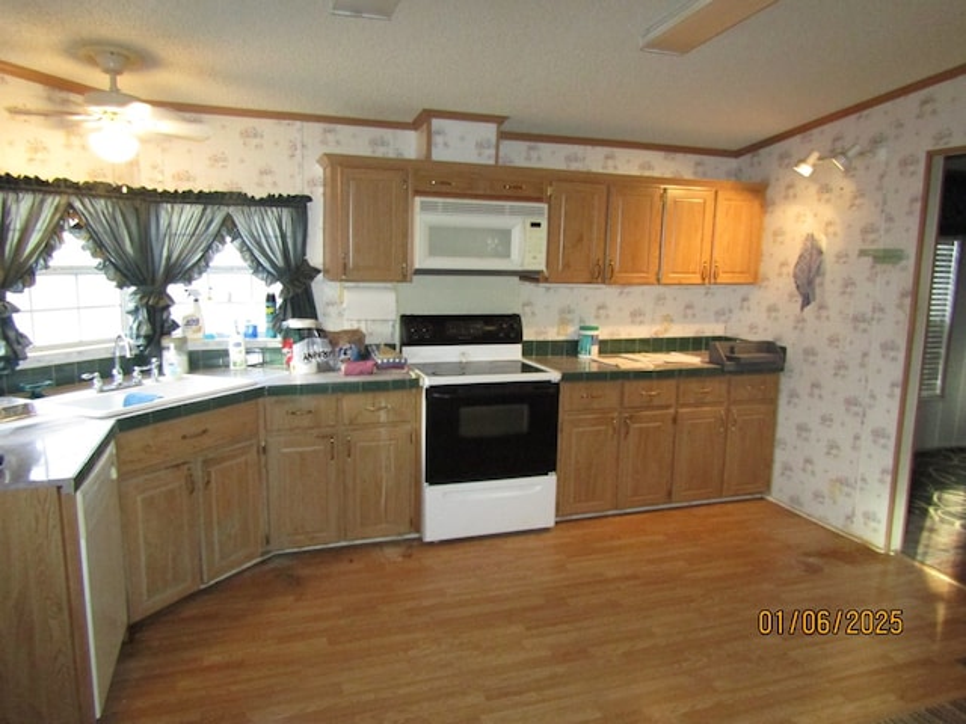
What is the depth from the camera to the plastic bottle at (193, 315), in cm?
331.6
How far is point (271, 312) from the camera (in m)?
3.54
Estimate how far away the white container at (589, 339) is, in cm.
413.3
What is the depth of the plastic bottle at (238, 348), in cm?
339.6
